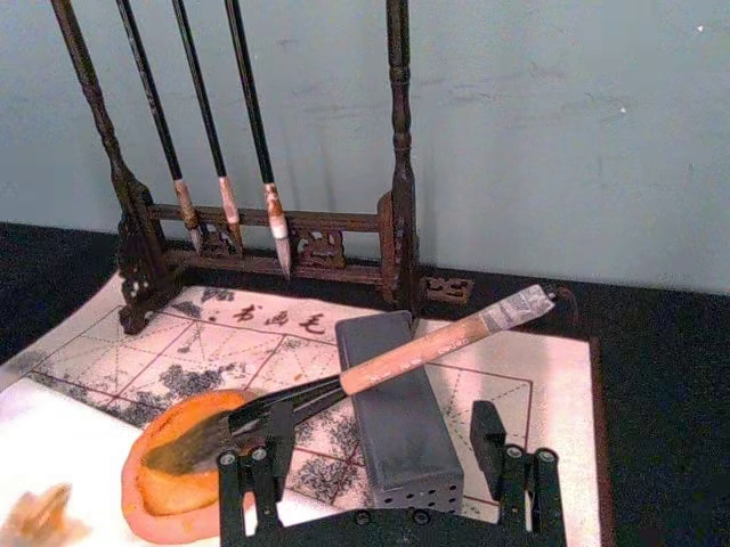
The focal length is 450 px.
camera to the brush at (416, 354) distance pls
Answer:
23 centimetres
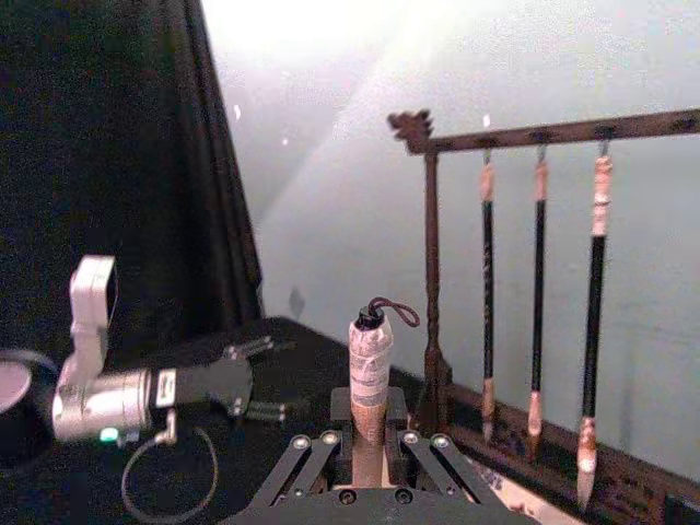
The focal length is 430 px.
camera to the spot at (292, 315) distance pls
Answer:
95 centimetres
